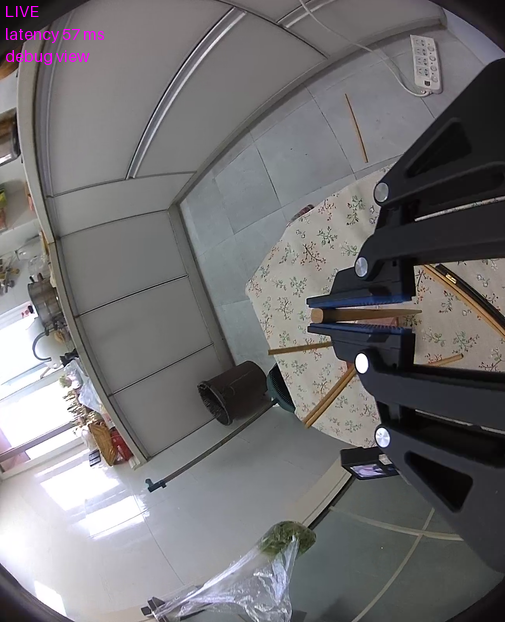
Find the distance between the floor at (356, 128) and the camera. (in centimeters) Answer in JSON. {"answer_cm": 47.0}
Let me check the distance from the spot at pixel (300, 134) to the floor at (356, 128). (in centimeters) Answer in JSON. {"answer_cm": 19.6}
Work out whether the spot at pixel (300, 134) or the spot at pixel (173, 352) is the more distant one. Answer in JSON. {"answer": "spot at pixel (173, 352)"}
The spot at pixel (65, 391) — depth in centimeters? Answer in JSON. {"answer_cm": 122.4}
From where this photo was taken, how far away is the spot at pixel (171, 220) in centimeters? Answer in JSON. {"answer_cm": 121.5}
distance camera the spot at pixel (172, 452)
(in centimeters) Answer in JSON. {"answer_cm": 104.2}
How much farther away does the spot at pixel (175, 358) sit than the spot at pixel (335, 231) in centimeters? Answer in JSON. {"answer_cm": 77.4}
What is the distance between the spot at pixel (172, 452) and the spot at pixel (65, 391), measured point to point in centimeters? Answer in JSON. {"answer_cm": 94.4}
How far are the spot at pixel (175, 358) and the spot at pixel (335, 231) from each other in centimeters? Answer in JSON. {"answer_cm": 103.2}
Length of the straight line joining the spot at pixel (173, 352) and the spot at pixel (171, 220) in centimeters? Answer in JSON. {"answer_cm": 72.8}
